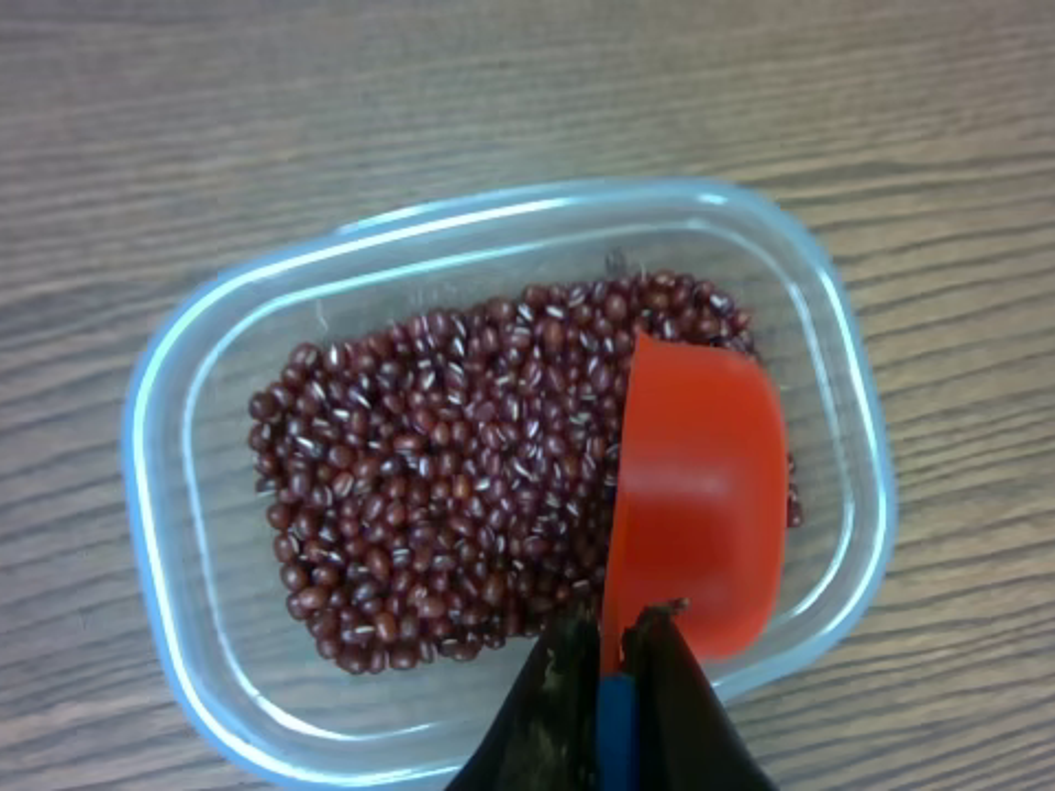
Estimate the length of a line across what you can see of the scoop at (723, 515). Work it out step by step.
True size ≈ 3.0 cm
Endpoints: (616, 503), (784, 522)
Apparent size = sqrt((784 - 616)^2 + (522 - 503)^2) = 169 px
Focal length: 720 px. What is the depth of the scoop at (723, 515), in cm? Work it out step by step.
Distance from the camera = focal length * true size / apparent size = 720 * 3.0 / 169 = 12.8 cm
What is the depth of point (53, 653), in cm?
20.1
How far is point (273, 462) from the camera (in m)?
0.18
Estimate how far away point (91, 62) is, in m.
0.22
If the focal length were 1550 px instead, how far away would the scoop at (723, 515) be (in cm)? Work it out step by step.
Distance from the camera = focal length * true size / apparent size = 1550 * 3.0 / 169 = 27.5 cm
